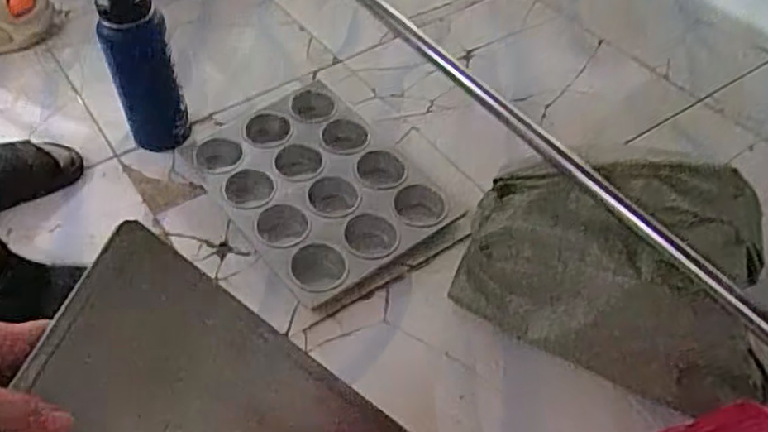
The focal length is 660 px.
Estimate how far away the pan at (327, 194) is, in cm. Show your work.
Opposite edges: (251, 110), (382, 269)
Physical size ≈ 28.2 cm
Size in the image = √((382 − 251)² + (269 − 110)²) = 206 px
Distance = focal length × physical size ÷ size in the image = 660 × 28.2 ÷ 206 = 90.3 cm
